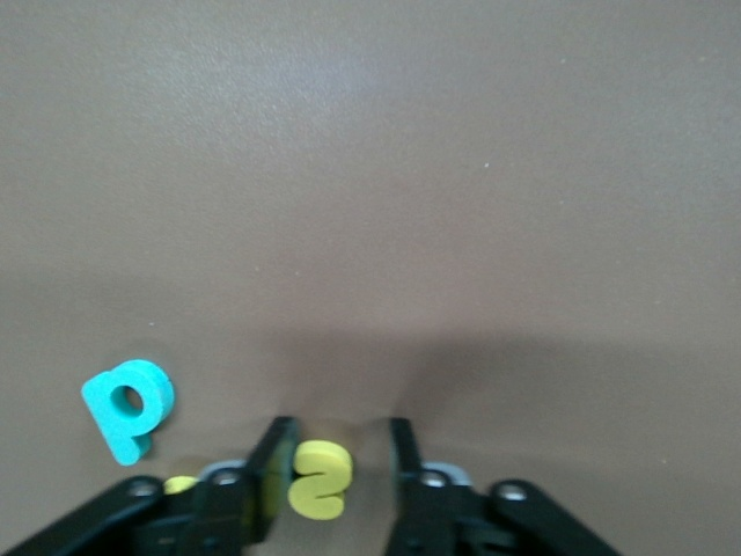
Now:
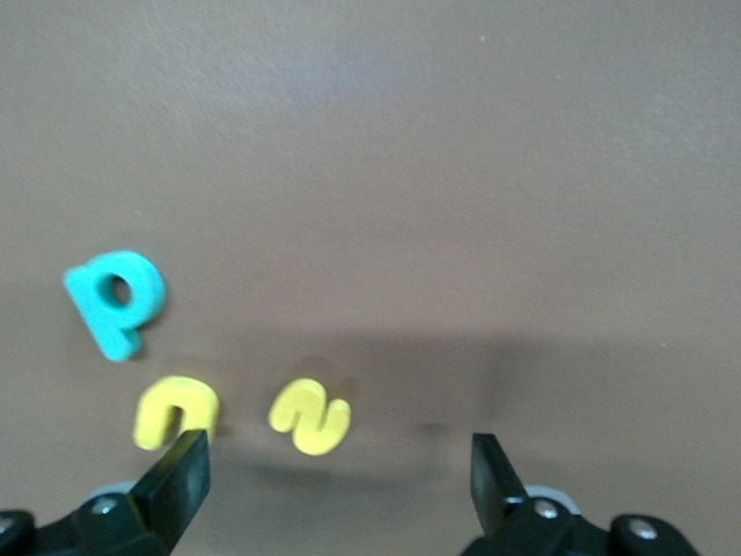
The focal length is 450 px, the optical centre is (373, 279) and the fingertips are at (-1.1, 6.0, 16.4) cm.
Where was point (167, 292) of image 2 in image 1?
[176, 397]
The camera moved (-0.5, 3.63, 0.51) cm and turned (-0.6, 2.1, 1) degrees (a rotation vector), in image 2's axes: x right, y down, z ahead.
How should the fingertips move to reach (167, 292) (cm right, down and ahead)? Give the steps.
In image 1: (176, 397)
Lens distortion: small
With the camera's turn undone = (176, 397) rotated by (0.6, -2.1, -1) degrees = (159, 398)
Disparity in y = 398 - 292 = 106 px
Pixels from centre = 398 - 279 = 119 px
Depth = (focal length * move down - pixels from centre * move ahead) / disparity = (450 * 3.63 - 119 * 0.51) / 106 = (1633.5 - 60.69) / 106 = 1572.81 / 106 = 14.8 cm
Right of the camera = (x - centre x) * depth / focal length = (167 - 373) * 14.8 / 450 = -6.8 cm
Down from the camera = (y - centre y) * depth / focal length = (292 - 279) * 14.8 / 450 = 0.4 cm
Offset = (right, down, depth) - fingertips = (-6.8, 0.4, 14.8) - (-1.1, 6.0, 16.4) = (-5.7, -5.6, -1.6) cm
Would closing now pinch that exact spot? no
